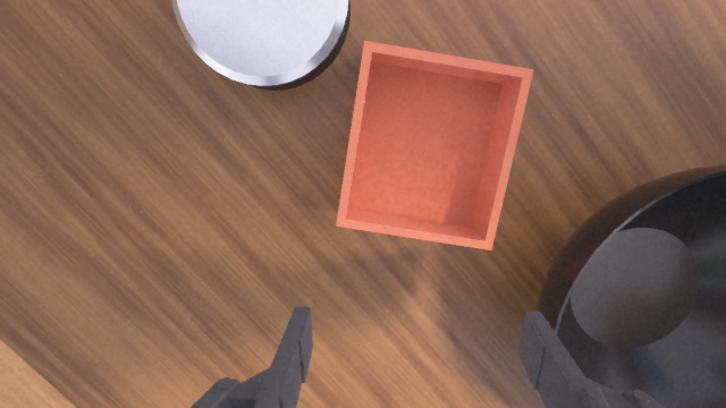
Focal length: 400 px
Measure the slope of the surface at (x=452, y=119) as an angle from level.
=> about 0°
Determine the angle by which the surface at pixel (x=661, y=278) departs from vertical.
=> about 90°
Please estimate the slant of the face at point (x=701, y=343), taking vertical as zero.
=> about 53°
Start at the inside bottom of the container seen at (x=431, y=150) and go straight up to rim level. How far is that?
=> about 0.029 m
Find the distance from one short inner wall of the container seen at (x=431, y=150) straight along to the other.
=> about 0.085 m
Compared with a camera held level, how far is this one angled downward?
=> about 79°
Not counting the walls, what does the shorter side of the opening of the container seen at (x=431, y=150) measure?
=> about 0.075 m
